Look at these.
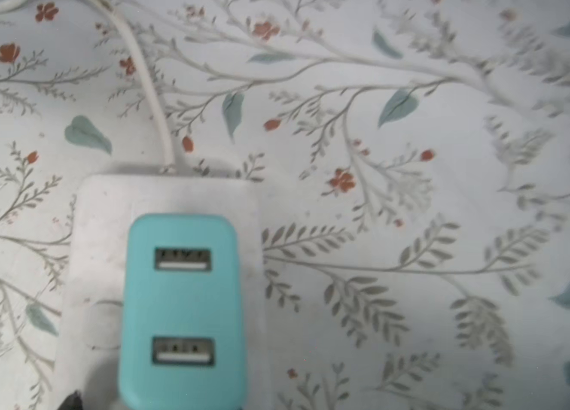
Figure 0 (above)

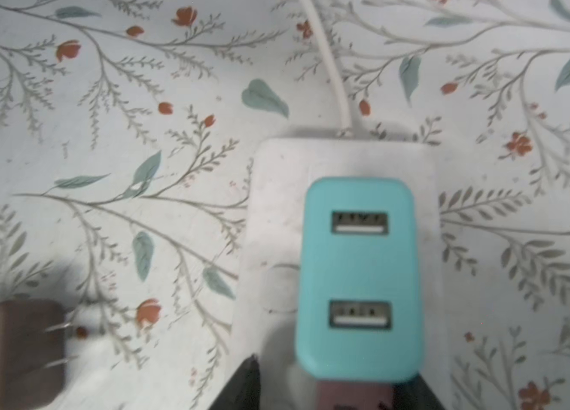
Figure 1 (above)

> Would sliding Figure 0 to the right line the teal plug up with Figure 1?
yes
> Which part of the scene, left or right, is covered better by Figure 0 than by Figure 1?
right
